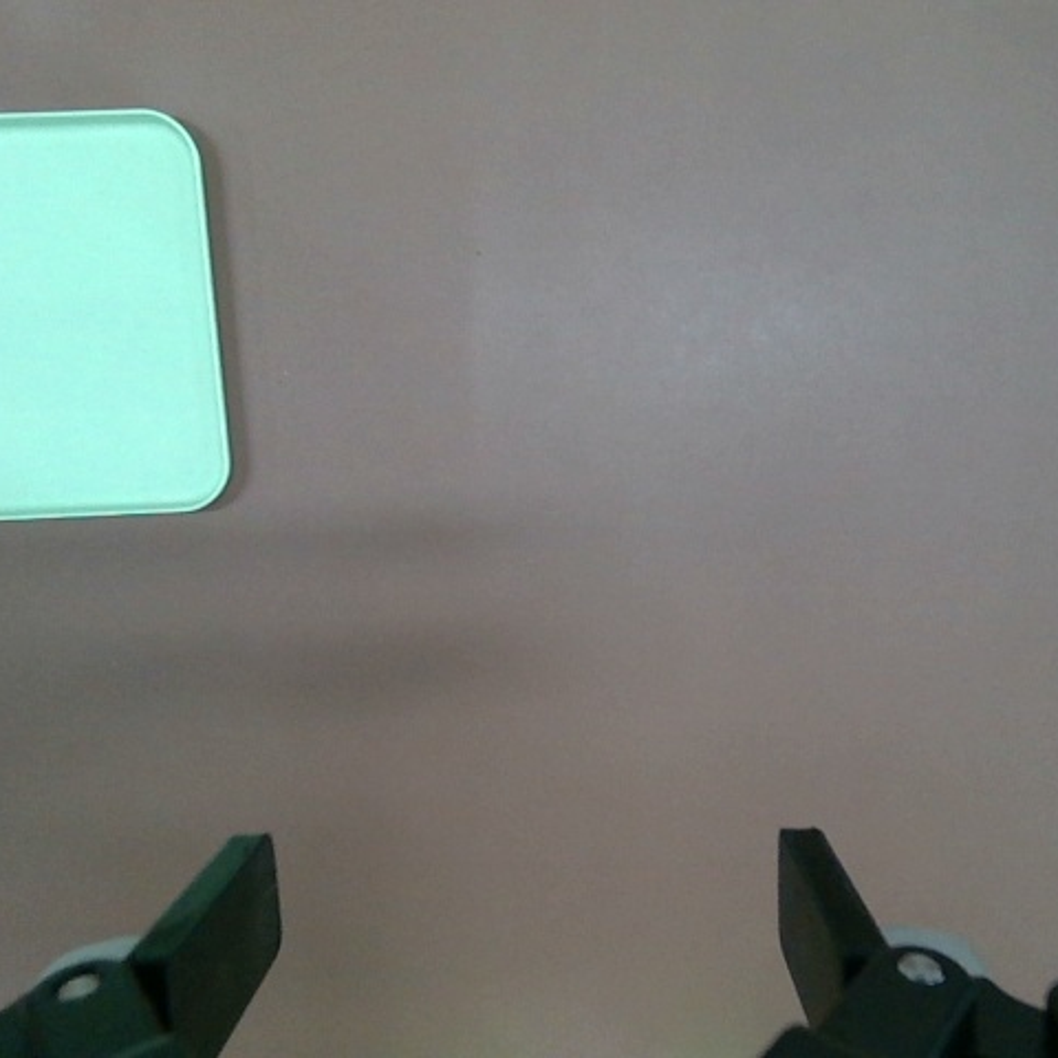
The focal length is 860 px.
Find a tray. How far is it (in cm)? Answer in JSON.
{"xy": [47, 362], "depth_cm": 58.1}
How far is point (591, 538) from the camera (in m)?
0.61
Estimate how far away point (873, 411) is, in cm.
60.4
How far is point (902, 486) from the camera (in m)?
0.61
